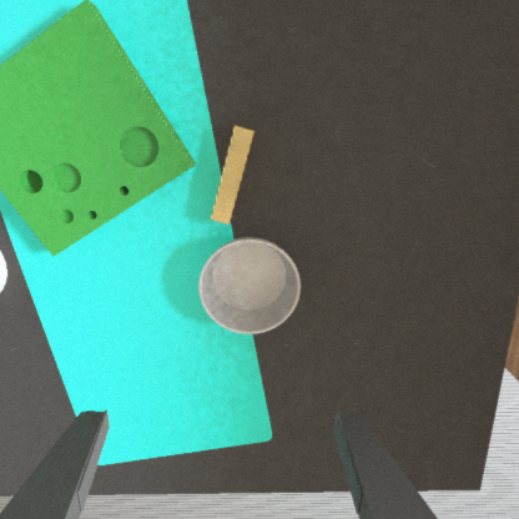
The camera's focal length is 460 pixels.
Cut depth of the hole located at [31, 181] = 1.6 cm
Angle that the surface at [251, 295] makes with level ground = 0 deg
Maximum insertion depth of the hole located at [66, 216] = 0.6 cm
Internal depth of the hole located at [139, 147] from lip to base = 0.7 cm
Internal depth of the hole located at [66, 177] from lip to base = 0.6 cm
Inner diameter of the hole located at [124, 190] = 0.9 cm
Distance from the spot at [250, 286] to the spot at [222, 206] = 9.9 cm
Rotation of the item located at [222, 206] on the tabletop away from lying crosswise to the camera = 74 deg
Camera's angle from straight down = 18 deg
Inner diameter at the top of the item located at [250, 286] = 9.6 cm
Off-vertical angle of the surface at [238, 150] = 90 deg
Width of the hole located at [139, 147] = 3.7 cm
